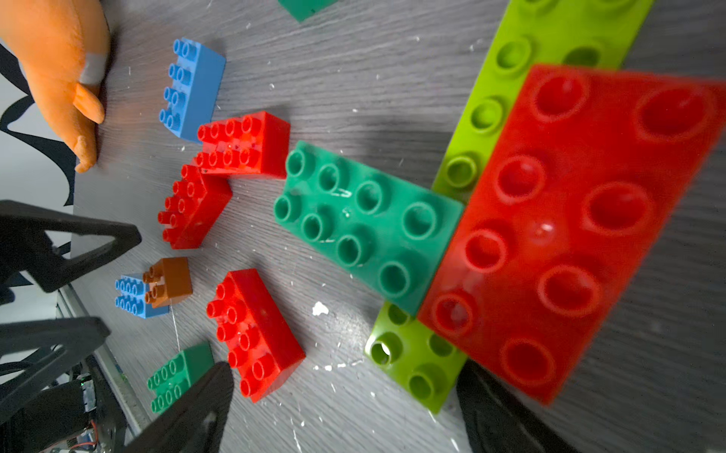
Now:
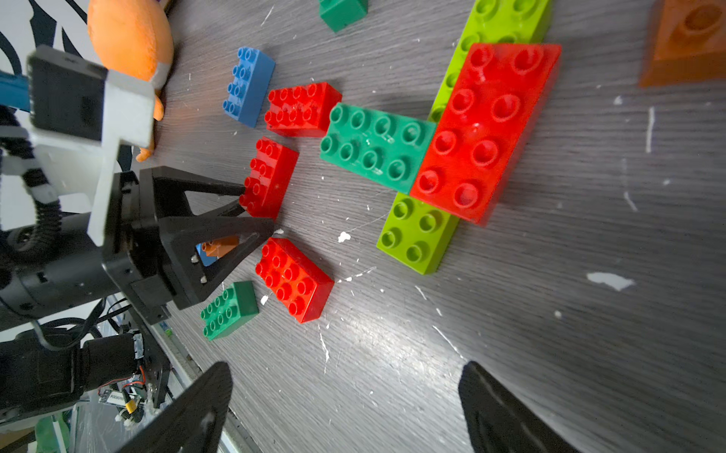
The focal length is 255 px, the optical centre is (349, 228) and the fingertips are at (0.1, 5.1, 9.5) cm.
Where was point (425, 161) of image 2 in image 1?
[446, 271]
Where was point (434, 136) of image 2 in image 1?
[461, 230]
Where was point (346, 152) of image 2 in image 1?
[314, 225]
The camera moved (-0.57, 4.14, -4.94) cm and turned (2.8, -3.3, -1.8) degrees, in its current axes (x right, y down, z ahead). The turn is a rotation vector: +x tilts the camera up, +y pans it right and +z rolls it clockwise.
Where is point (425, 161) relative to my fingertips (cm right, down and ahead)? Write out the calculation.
Same point in image 1: (446, 271)
Lens distortion: small
With the camera's turn undone = (446, 271) rotated by (-2.8, 3.3, 1.8) degrees = (463, 289)
Shift in y = 289 - 161 = 128 px
Pixels from centre = 289 - 228 = 61 px
Depth = (focal length * move down - pixels from centre * move ahead) / shift = (255 * 4.14 - 61 * (-4.94)) / 128 = (1055.7 - (-301.34)) / 128 = 1357.04 / 128 = 10.6 cm
Right of the camera ≈ 3.2 cm
Down from the camera ≈ -2.6 cm
From the fingertips = (right, down, depth) - fingertips = (3.2, -2.6, 10.6) - (0.1, 5.1, 9.5) = (3.1, -7.7, 1.1) cm
Between the fingers? no
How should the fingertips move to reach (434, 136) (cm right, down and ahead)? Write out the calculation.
Same point in image 1: (461, 230)
Lens distortion: small
With the camera's turn undone = (461, 230) rotated by (-2.8, 3.3, 1.8) degrees = (479, 247)
Shift in y = 247 - 136 = 111 px
Pixels from centre = 247 - 228 = 19 px
Depth = (focal length * move down - pixels from centre * move ahead) / shift = (255 * 4.14 - 19 * (-4.94)) / 111 = (1055.7 - (-93.86)) / 111 = 1149.56 / 111 = 10.4 cm
Right of the camera ≈ 3.5 cm
Down from the camera ≈ -3.5 cm
From the fingertips = (right, down, depth) - fingertips = (3.5, -3.5, 10.4) - (0.1, 5.1, 9.5) = (3.4, -8.6, 0.9) cm
Between the fingers? no
